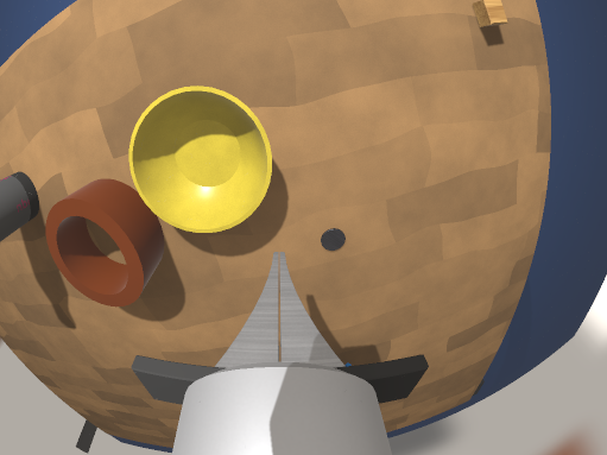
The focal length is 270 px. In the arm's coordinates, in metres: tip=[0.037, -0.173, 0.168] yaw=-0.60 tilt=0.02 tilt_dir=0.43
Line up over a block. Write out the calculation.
Block: pixel (489, 12)
Going straight down, the gripper lands at: (278, 200)
Error right in the picture ≈ 0.170 m
Error up in the picture ≈ 0.175 m
Picture right, in the arm's axes = (cos(yaw), sin(yaw)) = (cos(-0.60), sin(-0.60)) = (0.825, -0.565)
Picture up, in the arm's axes = (-sin(yaw), cos(yaw)) = (0.565, 0.825)
Move = error right × picture right + error up × picture up = 0.170 × (0.825, -0.565) + 0.175 × (0.565, 0.825) = (0.239, 0.048) m
New position = tip + move = (0.037, -0.173) + (0.239, 0.048) = (0.276, -0.125) m
Distance to move = √(0.239² + 0.048²) = 0.244 m
Already lined up (within 0.02 m)? 0.244 ≥ 0.02, so no
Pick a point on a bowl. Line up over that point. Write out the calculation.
Bowl: pixel (200, 159)
Going straight down, the gripper lands at: (278, 200)
Error right in the picture ≈ -0.059 m
Error up in the picture ≈ 0.035 m
Picture right, in the arm's axes = (cos(yaw), sin(yaw)) = (cos(-0.60), sin(-0.60)) = (0.825, -0.565)
Picture up, in the arm's axes = (-sin(yaw), cos(yaw)) = (0.565, 0.825)
Move = error right × picture right + error up × picture up = -0.059 × (0.825, -0.565) + 0.035 × (0.565, 0.825) = (-0.029, 0.062) m
New position = tip + move = (0.037, -0.173) + (-0.029, 0.062) = (0.008, -0.111) m
Distance to move = √((-0.029)² + 0.062²) = 0.068 m
Already lined up (within 0.02 m)? 0.068 ≥ 0.02, so no
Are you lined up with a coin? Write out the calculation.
Coin: pixel (333, 239)
Going straight down, the gripper lands at: (278, 200)
Error right in the picture ≈ 0.047 m
Error up in the picture ≈ -0.035 m
Picture right, in the arm's axes = (cos(yaw), sin(yaw)) = (cos(-0.60), sin(-0.60)) = (0.825, -0.565)
Picture up, in the arm's axes = (-sin(yaw), cos(yaw)) = (0.565, 0.825)
Move = error right × picture right + error up × picture up = 0.047 × (0.825, -0.565) + (-0.035) × (0.565, 0.825) = (0.019, -0.055) m
New position = tip + move = (0.037, -0.173) + (0.019, -0.055) = (0.056, -0.228) m
Distance to move = √(0.019² + (-0.055)²) = 0.058 m
Lined up (within 0.02 m)? 0.058 ≥ 0.02, so no
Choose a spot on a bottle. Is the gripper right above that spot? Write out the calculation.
Bottle: pixel (1, 219)
Going straight down, the gripper lands at: (278, 200)
Error right in the picture ≈ -0.261 m
Error up in the picture ≈ 0.002 m
Picture right, in the arm's axes = (cos(yaw), sin(yaw)) = (cos(-0.60), sin(-0.60)) = (0.825, -0.565)
Picture up, in the arm's axes = (-sin(yaw), cos(yaw)) = (0.565, 0.825)
Move = error right × picture right + error up × picture up = -0.261 × (0.825, -0.565) + 0.002 × (0.565, 0.825) = (-0.214, 0.149) m
New position = tip + move = (0.037, -0.173) + (-0.214, 0.149) = (-0.177, -0.024) m
Distance to move = √((-0.214)² + 0.149²) = 0.261 m
Lined up (within 0.02 m)? 0.261 ≥ 0.02, so no
